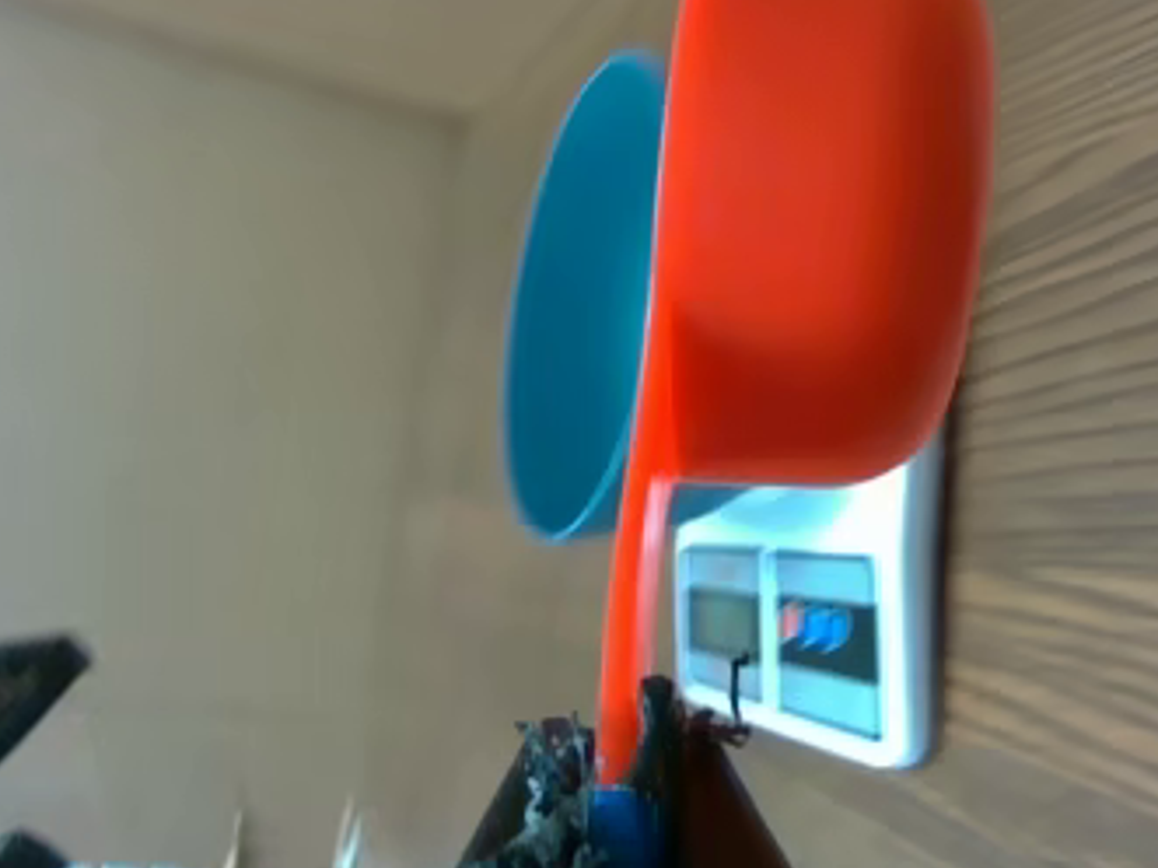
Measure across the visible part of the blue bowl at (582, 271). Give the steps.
Actual size ≈ 16.8 cm
Opposite edges: (553, 538), (606, 61)
Size in the image = √((606 − 553)² + (538 − 61)²) = 480 px
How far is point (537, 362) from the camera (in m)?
0.460
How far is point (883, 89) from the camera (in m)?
0.101
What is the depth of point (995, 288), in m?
0.348
